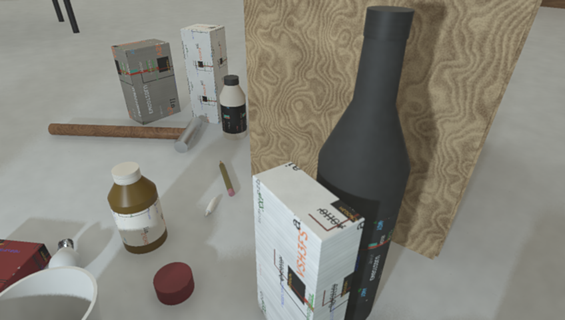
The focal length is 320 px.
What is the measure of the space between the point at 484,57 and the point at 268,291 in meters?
0.295

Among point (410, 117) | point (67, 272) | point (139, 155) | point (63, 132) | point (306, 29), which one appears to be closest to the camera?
point (67, 272)

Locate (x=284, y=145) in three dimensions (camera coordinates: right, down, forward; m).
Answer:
(0.003, -0.023, 0.481)

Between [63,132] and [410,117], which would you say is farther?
[63,132]

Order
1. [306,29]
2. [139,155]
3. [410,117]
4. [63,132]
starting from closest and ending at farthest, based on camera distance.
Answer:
[410,117] < [306,29] < [139,155] < [63,132]

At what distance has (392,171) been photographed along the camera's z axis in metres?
0.238

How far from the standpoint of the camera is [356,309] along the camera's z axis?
0.321m

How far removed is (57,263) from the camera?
36.5cm

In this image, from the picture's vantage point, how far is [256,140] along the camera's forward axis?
0.513 metres

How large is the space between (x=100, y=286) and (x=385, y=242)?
326 mm

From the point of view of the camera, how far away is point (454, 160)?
0.342 metres

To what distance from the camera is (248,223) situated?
46.5cm

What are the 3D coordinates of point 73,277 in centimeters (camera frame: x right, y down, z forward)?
(-19.9, 11.2, 30.5)

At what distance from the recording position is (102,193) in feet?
1.703

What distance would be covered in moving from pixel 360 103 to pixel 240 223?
0.293 meters

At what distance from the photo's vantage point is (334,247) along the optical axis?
0.696 feet

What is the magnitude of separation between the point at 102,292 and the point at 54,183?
0.271m

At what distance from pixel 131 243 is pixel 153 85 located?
1.379 feet

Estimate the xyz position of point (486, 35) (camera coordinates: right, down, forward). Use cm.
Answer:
(17.8, -10.9, 27.9)

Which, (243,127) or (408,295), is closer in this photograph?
(408,295)

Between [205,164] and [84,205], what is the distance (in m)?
0.201

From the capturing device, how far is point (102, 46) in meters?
1.337
